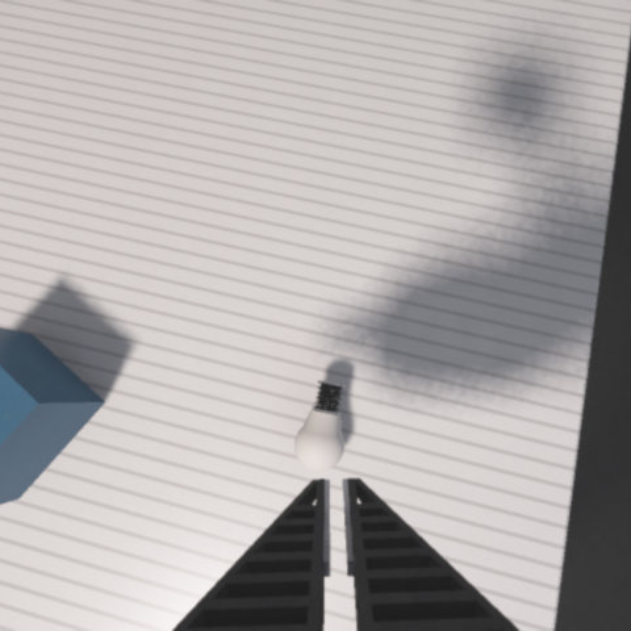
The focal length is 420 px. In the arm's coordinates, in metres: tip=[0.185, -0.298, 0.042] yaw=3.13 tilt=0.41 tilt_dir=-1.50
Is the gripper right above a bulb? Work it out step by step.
Bulb: pixel (322, 431)
Where the gripper would land: (339, 460)
Offset right in the picture ≈ -0.007 m
Offset up in the picture ≈ 0.013 m
Picture right, in the arm's axes = (cos(yaw), sin(yaw)) = (cos(3.13), sin(3.13)) = (-1.000, 0.012)
Picture up, in the arm's axes = (-sin(yaw), cos(yaw)) = (-0.012, -1.000)
Move = offset right × picture right + offset up × picture up = -0.007 × (-1.000, 0.012) + 0.013 × (-0.012, -1.000) = (0.007, -0.013) m
New position = tip + move = (0.185, -0.298) + (0.007, -0.013) = (0.192, -0.311) m
Distance to move = √(0.007² + (-0.013)²) = 0.015 m
Lined up (within 0.02 m)? 0.015 < 0.02, so yes
